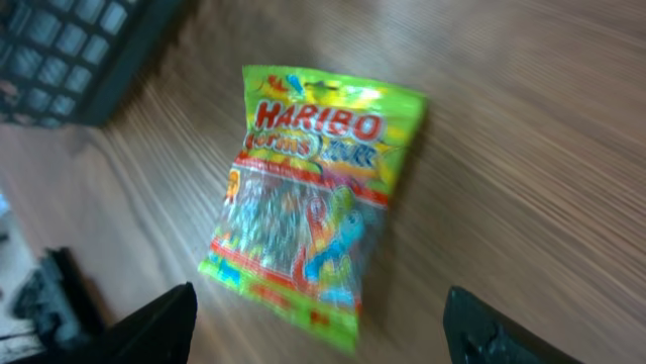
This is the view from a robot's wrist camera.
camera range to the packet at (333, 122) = 22.9 cm.
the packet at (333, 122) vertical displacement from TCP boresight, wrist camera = Up: 1.3 cm.
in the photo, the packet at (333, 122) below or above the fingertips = Above.
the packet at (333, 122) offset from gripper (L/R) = Right: 0.9 cm.
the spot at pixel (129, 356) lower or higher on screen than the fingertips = Lower.
